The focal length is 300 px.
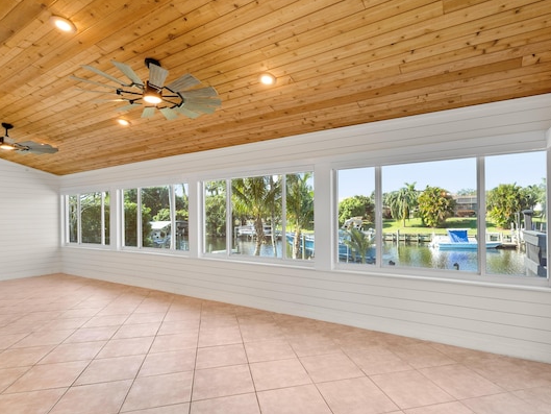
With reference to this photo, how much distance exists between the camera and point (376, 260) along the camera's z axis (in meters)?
3.87

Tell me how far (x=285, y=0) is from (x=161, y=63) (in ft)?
4.77

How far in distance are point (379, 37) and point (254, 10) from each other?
1.02m

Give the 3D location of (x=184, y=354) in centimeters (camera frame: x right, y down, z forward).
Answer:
(-97, 159, 327)

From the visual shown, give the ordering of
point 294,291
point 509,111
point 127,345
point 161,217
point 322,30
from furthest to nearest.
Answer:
point 161,217 → point 294,291 → point 127,345 → point 509,111 → point 322,30

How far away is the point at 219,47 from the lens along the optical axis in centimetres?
275

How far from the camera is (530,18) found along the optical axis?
2047 millimetres

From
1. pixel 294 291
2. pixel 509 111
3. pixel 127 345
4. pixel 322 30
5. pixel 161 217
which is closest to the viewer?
pixel 322 30

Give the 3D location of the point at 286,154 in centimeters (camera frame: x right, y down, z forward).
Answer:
(18, -78, 451)

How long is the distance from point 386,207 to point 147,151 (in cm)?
445

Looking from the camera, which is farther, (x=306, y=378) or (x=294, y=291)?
(x=294, y=291)

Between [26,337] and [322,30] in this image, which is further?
[26,337]

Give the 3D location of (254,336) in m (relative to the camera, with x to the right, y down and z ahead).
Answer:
(-0.25, 1.60, 3.70)

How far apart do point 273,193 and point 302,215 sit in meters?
0.65

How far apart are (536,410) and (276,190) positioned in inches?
149

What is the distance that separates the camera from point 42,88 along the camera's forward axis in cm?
388

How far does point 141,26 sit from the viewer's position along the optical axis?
2570 mm

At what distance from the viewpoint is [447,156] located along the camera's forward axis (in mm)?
3315

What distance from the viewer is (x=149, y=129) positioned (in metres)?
4.79

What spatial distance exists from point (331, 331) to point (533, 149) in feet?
9.90

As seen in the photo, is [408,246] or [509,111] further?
[408,246]

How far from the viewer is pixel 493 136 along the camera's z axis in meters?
3.07

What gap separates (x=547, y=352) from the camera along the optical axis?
2.81 meters
